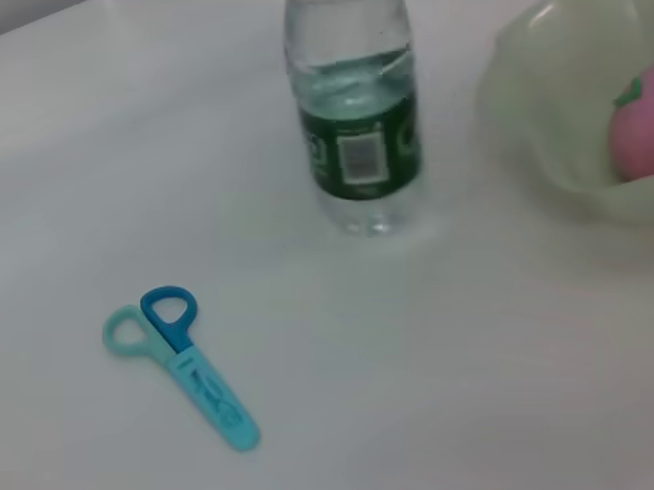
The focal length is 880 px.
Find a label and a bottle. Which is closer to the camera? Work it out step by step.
Label: at (362, 159), depth: about 42.9 cm
Bottle: at (346, 28), depth: about 38.9 cm
Compare the depths: 38.9 < 42.9
Closer to the camera: bottle
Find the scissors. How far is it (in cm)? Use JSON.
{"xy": [165, 341], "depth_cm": 44.4}
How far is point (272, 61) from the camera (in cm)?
63.5
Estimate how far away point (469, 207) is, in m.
0.46
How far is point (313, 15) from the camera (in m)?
0.39
